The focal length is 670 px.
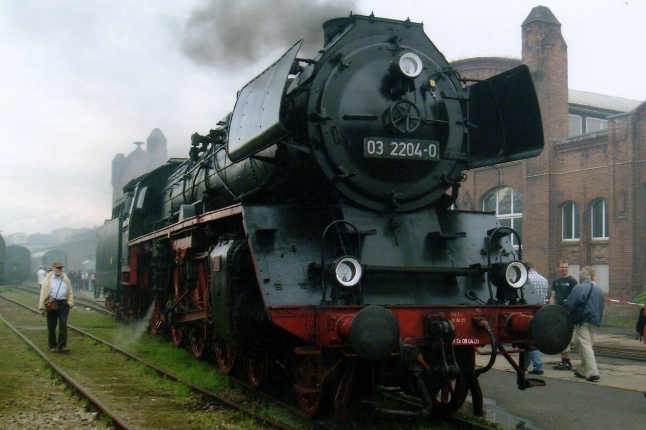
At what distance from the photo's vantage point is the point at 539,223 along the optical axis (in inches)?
802

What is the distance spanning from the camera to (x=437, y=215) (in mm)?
6077

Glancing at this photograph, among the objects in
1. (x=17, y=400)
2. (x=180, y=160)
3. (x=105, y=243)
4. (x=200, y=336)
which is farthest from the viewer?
(x=105, y=243)

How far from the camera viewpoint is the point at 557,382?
7839 millimetres

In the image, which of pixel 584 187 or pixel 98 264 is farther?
pixel 584 187

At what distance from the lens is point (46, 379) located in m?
8.00

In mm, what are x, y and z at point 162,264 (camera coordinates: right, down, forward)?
(-2310, 706, 9596)

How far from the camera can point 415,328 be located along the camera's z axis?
496 centimetres

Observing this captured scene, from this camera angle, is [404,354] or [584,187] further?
[584,187]

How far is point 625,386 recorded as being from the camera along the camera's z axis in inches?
300

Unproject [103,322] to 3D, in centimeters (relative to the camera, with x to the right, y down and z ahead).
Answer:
(-513, 250, 1561)

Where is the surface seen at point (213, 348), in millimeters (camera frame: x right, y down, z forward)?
(-1421, 1726, 8674)

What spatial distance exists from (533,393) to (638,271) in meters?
12.3

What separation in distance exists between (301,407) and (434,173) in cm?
230

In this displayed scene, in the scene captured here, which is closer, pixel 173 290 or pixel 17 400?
pixel 17 400

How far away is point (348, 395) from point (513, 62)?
2017 cm

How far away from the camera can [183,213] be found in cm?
806

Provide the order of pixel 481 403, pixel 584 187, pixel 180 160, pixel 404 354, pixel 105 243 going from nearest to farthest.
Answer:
pixel 404 354
pixel 481 403
pixel 180 160
pixel 105 243
pixel 584 187

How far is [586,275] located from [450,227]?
325 cm

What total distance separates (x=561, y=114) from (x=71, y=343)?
16.0m

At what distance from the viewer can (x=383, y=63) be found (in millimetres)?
5815

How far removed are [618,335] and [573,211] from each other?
6108 mm

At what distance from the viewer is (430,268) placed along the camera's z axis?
5.49 metres
